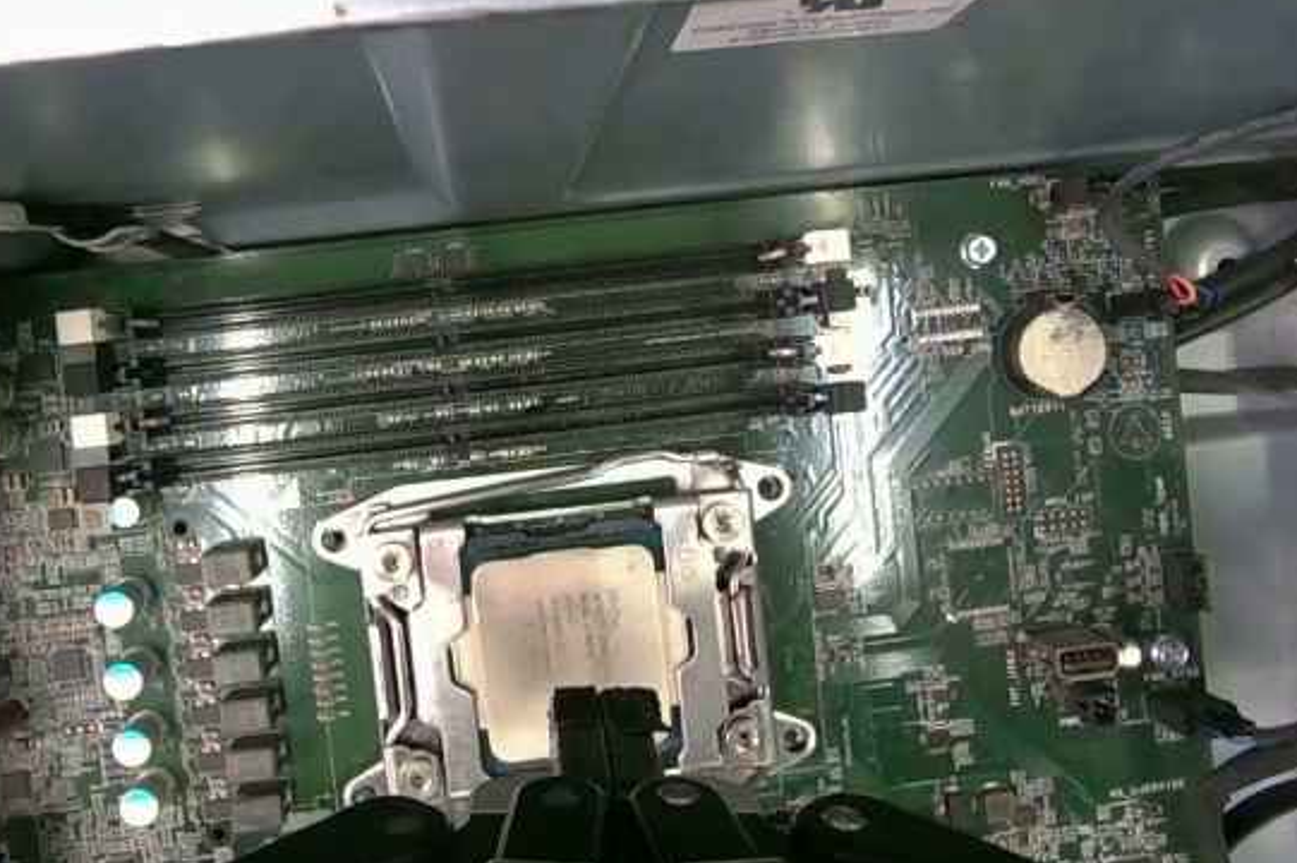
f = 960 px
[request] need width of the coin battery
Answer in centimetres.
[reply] Approximately 2.3 centimeters.
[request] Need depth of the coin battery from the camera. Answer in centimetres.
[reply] Approximately 20.4 centimeters.
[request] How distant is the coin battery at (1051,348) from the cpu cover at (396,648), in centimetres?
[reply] Approximately 15.3 centimeters.
